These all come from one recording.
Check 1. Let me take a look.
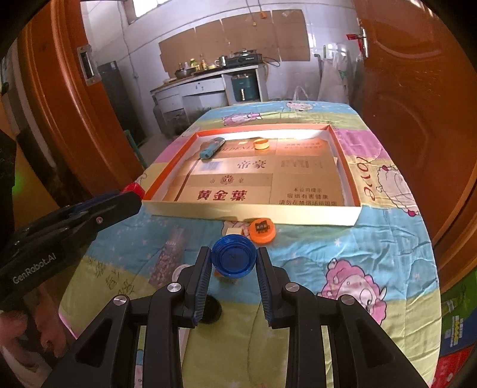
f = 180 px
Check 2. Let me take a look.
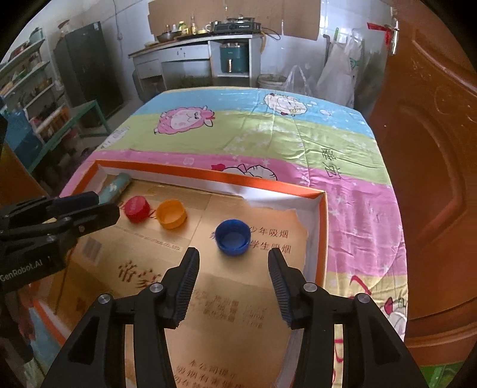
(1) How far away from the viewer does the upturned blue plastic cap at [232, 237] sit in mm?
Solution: 161
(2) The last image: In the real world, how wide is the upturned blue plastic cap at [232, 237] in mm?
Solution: 31
